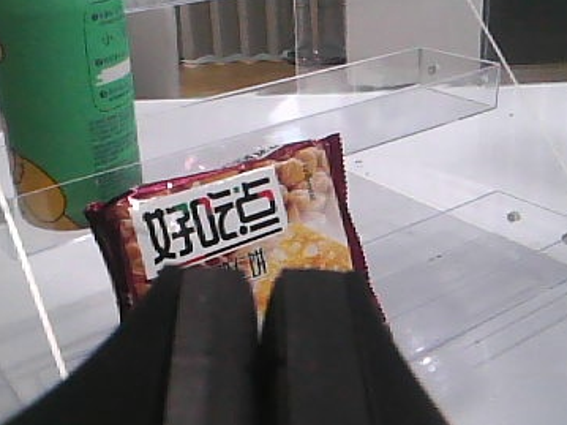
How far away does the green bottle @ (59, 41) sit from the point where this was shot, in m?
Close to 0.351m.
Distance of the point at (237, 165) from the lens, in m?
Looks like 0.388m.
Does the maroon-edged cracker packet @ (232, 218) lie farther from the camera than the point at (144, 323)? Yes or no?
Yes
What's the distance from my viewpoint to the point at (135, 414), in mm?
About 76mm.
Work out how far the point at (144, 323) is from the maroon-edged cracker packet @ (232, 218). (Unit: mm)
About 283mm.
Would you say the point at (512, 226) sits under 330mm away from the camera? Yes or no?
No
